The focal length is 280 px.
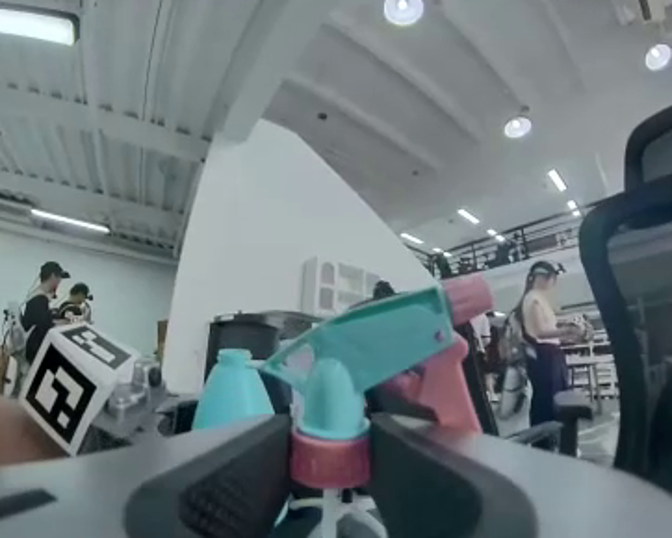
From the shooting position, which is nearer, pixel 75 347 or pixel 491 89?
pixel 75 347

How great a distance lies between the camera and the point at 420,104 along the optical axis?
197.46 inches

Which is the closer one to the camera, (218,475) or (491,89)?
(218,475)

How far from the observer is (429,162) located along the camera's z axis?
6.254 metres

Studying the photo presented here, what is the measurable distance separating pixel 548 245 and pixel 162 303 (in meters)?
7.168

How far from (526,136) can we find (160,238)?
7.241 metres

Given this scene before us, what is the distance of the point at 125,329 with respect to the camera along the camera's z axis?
11.309 feet

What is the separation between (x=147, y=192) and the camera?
307.1 centimetres

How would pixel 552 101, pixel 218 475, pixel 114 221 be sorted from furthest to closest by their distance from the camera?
pixel 552 101 > pixel 114 221 > pixel 218 475

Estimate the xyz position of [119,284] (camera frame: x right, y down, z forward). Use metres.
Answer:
(-3.200, 0.219, 3.533)

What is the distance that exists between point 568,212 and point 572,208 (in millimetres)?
165

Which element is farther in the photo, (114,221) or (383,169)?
(383,169)

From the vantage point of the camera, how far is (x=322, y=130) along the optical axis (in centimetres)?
552.8

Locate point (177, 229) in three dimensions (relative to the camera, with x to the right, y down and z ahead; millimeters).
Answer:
(-2269, -582, 3677)

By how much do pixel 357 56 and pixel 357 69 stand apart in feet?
0.851

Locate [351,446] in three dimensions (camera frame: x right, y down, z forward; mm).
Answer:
(6, 67, 95)

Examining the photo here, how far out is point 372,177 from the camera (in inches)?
254.97

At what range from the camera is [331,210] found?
11.574 feet

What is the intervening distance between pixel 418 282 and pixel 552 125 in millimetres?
4525

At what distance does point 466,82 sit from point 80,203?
6647 millimetres

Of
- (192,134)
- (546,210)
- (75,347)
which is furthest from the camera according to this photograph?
(546,210)

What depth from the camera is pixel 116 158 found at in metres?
2.415

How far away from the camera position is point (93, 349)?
0.172 metres
